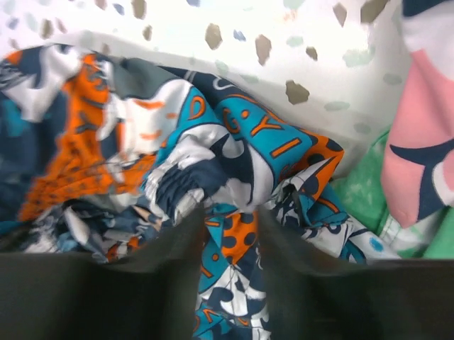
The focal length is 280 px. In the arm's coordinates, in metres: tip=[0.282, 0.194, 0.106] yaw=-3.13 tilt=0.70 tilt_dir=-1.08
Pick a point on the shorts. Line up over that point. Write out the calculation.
Shorts: pixel (213, 163)
Spot straight below the gripper: (240, 198)
Error right in the image ≈ -0.017 m
Error up in the image ≈ 0.020 m
Image right, in the arm's axes = (cos(yaw), sin(yaw)) = (cos(-3.13), sin(-3.13)) = (-1.000, -0.012)
Image up, in the arm's axes = (-sin(yaw), cos(yaw)) = (0.012, -1.000)
Move = error right × image right + error up × image up = -0.017 × (-1.000, -0.012) + 0.020 × (0.012, -1.000) = (0.017, -0.020) m
New position = tip + move = (0.282, 0.194) + (0.017, -0.020) = (0.299, 0.174) m
Distance to move = √(0.017² + (-0.020)²) = 0.026 m
Lined up already (within 0.02 m)? 0.026 ≥ 0.02, so no
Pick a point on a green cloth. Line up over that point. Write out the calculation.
Green cloth: pixel (362, 198)
Spot straight below the gripper: (240, 198)
Error right in the image ≈ 0.069 m
Error up in the image ≈ -0.008 m
Image right, in the arm's axes = (cos(yaw), sin(yaw)) = (cos(-3.13), sin(-3.13)) = (-1.000, -0.012)
Image up, in the arm's axes = (-sin(yaw), cos(yaw)) = (0.012, -1.000)
Move = error right × image right + error up × image up = 0.069 × (-1.000, -0.012) + (-0.008) × (0.012, -1.000) = (-0.069, 0.007) m
New position = tip + move = (0.282, 0.194) + (-0.069, 0.007) = (0.213, 0.201) m
Distance to move = √((-0.069)² + 0.007²) = 0.069 m
Lined up already (within 0.02 m)? 0.069 ≥ 0.02, so no
